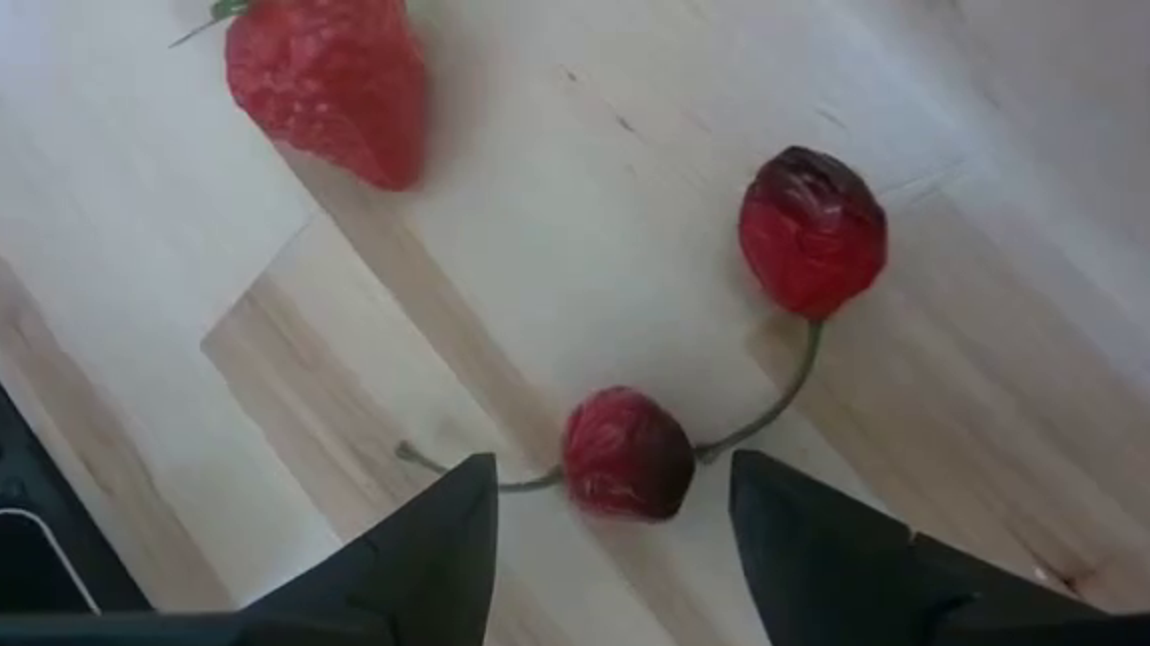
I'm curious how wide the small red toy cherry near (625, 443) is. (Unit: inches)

0.9 inches

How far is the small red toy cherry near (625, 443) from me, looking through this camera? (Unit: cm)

10.1 centimetres

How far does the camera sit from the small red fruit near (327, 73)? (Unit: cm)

10.0 centimetres

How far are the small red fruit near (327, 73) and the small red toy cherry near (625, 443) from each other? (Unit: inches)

2.9 inches

